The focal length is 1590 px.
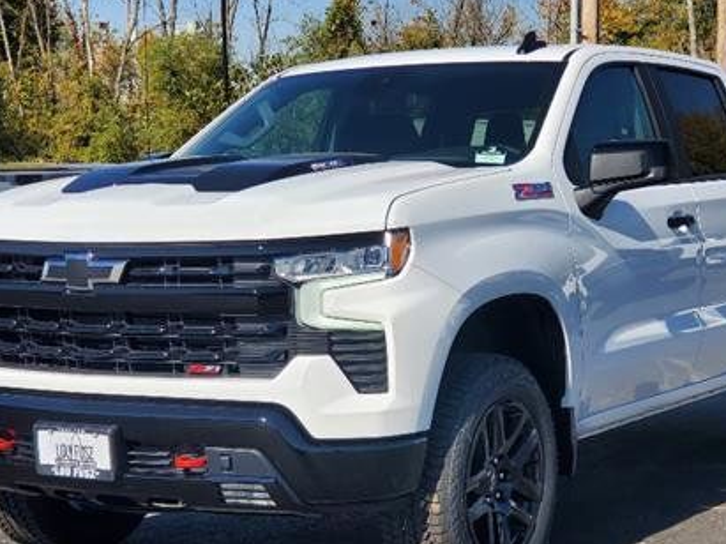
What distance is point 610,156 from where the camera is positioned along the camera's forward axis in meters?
5.65

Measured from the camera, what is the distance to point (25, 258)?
17.0ft

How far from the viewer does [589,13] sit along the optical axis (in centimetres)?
2320

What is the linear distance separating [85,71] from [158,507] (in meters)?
41.0

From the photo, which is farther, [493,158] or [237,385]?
[493,158]

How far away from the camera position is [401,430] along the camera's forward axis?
15.6ft

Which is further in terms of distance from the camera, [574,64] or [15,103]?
[15,103]

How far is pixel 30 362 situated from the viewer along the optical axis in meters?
5.23

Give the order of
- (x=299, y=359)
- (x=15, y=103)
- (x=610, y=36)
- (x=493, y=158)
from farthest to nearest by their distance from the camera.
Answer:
(x=610, y=36) → (x=15, y=103) → (x=493, y=158) → (x=299, y=359)

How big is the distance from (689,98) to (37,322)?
3.22 m

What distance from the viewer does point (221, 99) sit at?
30582 mm

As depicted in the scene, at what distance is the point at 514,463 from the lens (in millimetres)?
5365

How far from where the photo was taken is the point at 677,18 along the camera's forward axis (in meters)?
48.9

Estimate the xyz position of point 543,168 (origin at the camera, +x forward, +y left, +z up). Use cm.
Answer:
(565, -64, 37)

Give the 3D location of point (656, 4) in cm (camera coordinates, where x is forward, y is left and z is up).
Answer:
(4976, -917, 836)

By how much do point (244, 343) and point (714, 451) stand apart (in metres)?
3.99

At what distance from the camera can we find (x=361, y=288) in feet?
15.5

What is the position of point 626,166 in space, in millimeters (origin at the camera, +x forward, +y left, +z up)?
(5665, -940, 375)

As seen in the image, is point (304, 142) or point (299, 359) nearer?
point (299, 359)

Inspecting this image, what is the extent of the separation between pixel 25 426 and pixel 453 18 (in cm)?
3412

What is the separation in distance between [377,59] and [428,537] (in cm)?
246

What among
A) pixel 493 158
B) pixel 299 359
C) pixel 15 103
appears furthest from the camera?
pixel 15 103

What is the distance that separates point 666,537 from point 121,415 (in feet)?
8.03
